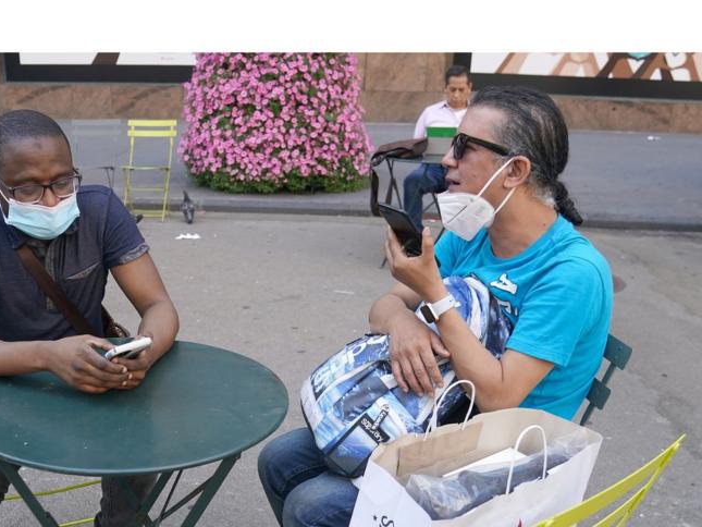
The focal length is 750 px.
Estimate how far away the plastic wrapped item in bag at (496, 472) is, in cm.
152.4
